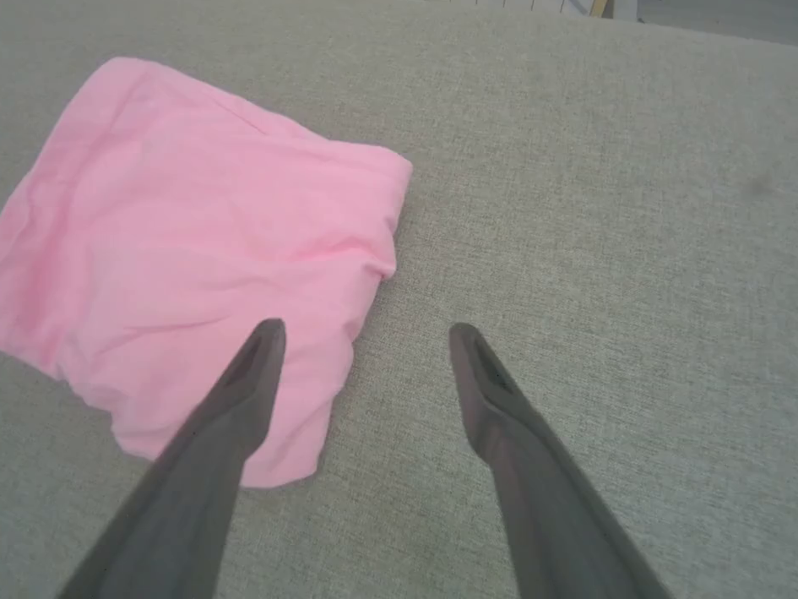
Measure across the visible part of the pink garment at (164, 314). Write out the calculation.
Real span ≈ 15.7 cm
Edges: (116, 438), (249, 103)
Span in the image = √((249 − 116)² + (438 − 103)²) = 360 px
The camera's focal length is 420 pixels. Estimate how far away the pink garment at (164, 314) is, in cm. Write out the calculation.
Distance from the camera = focal length × real span / span in the image = 420 × 15.7 / 360 = 18.3 cm
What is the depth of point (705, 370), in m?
0.173
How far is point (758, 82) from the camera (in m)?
0.241
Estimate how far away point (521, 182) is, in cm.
22.2
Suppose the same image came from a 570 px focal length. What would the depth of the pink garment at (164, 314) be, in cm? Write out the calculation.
Distance from the camera = focal length × real span / span in the image = 570 × 15.7 / 360 = 24.9 cm
